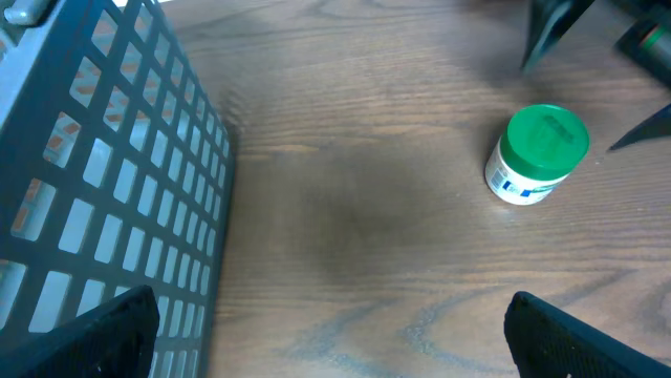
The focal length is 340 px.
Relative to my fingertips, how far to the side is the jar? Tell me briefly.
17.3 centimetres to the right, approximately.

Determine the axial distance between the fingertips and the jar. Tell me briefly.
Around 20.4 centimetres forward.

